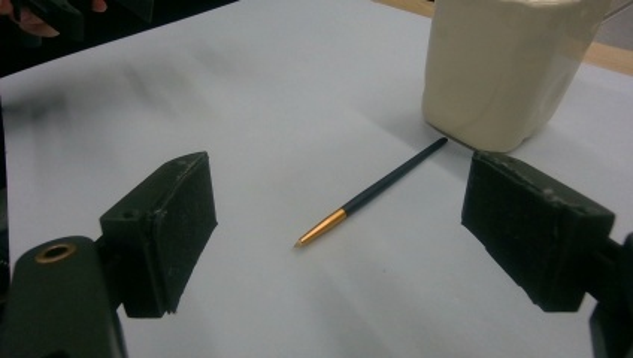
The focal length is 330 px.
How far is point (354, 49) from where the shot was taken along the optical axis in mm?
391

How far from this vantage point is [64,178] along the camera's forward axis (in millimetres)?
281

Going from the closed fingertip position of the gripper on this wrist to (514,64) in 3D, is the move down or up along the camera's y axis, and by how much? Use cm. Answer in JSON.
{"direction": "up", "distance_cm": 7.3}

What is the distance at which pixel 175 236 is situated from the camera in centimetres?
7.5

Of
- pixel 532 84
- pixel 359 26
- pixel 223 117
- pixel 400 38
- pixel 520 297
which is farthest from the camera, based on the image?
pixel 359 26

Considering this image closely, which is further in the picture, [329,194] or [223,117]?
[223,117]

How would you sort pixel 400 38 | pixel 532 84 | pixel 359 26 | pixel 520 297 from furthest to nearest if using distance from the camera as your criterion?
1. pixel 359 26
2. pixel 400 38
3. pixel 532 84
4. pixel 520 297

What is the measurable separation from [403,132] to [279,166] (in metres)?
0.107

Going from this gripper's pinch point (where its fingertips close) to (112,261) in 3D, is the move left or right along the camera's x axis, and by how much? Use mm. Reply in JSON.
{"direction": "left", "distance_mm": 51}

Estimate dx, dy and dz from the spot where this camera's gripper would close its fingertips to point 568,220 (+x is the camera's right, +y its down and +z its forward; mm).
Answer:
(44, 2, -44)

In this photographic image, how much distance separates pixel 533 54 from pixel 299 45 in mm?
295

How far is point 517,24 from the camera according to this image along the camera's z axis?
17.5cm

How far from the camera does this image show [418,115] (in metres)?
0.286

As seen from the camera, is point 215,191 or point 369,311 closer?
point 369,311

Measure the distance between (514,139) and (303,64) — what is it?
241mm

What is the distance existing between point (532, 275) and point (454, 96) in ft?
0.588

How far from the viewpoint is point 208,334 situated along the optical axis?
172 millimetres

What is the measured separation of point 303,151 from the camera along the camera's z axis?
269mm

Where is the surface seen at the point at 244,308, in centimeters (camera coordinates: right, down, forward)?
(-4.0, 7.2, 18.0)

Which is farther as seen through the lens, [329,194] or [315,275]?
[329,194]

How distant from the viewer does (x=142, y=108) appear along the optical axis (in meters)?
0.349

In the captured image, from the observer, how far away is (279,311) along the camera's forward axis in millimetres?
177

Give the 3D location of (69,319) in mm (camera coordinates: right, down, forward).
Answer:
(-38, 22, 50)

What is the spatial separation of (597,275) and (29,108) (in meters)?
0.514

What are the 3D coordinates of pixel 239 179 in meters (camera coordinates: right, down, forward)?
(-0.060, 0.001, 0.255)

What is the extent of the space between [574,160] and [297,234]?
20.2 cm

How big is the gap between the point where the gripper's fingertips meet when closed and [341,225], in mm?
103
